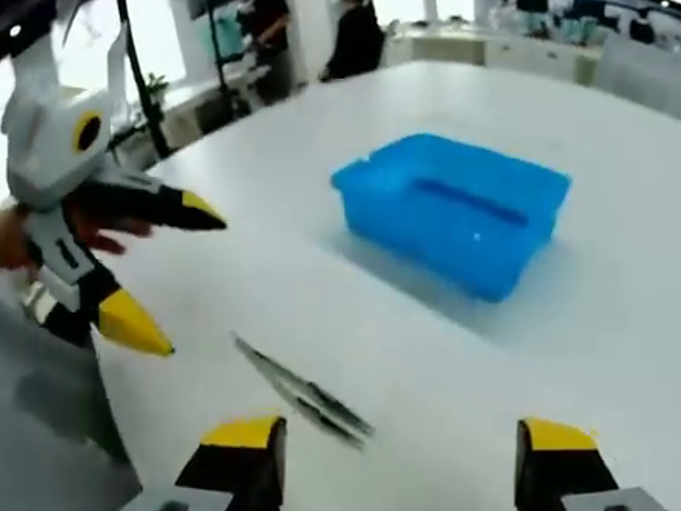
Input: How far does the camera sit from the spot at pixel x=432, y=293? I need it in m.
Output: approximately 0.226 metres
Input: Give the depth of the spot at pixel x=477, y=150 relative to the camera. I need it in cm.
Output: approximately 27.1 centimetres
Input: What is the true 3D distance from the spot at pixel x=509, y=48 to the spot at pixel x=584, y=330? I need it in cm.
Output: approximately 264.0 centimetres
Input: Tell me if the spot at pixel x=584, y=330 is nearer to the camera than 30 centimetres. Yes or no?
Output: yes
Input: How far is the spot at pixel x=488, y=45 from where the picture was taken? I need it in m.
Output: approximately 2.022 metres
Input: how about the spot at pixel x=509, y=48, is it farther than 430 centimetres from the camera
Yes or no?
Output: no
